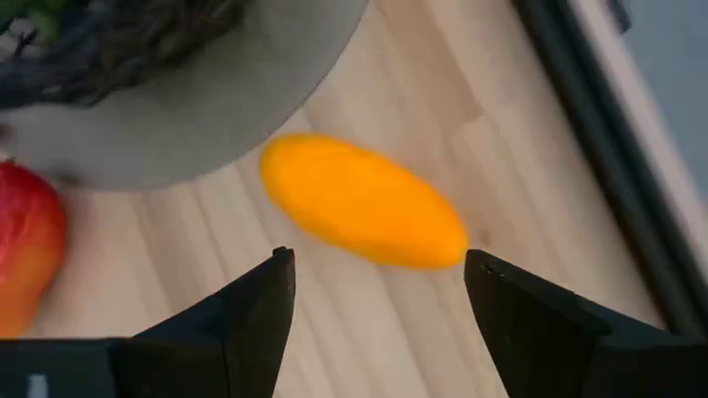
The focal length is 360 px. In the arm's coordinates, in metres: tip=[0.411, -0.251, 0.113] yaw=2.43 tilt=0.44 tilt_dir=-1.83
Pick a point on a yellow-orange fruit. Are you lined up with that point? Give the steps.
Yellow-orange fruit: pixel (355, 199)
Spot straight below the gripper: (399, 246)
Gap right in the image ≈ -0.020 m
Gap up in the image ≈ 0.021 m
Image right, in the arm's axes = (cos(yaw), sin(yaw)) = (cos(2.43), sin(2.43)) = (-0.757, 0.653)
Image up, in the arm's axes = (-sin(yaw), cos(yaw)) = (-0.653, -0.757)
Move = gap right × image right + gap up × image up = -0.020 × (-0.757, 0.653) + 0.021 × (-0.653, -0.757) = (0.001, -0.029) m
New position = tip + move = (0.411, -0.251) + (0.001, -0.029) = (0.412, -0.280) m
Length of the move = √(0.001² + (-0.029)²) = 0.029 m
Lined up (within 0.02 m)? 0.029 ≥ 0.02, so no
